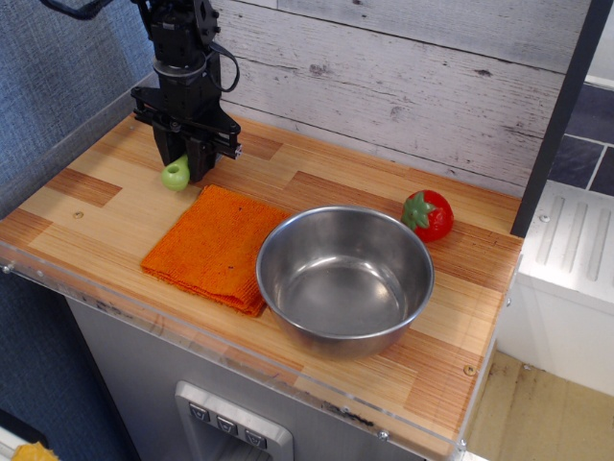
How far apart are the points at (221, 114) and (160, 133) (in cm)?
5.6
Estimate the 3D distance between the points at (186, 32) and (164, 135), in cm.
10.3
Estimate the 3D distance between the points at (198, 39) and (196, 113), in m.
0.061
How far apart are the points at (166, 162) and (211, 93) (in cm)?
7.8
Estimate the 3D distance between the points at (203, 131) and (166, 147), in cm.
4.2
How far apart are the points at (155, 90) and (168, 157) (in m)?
0.056
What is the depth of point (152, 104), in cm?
47.4
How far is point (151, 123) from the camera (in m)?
0.498
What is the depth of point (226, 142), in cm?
47.6
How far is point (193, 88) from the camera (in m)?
0.447
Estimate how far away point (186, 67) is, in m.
0.431
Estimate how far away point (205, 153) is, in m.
0.480
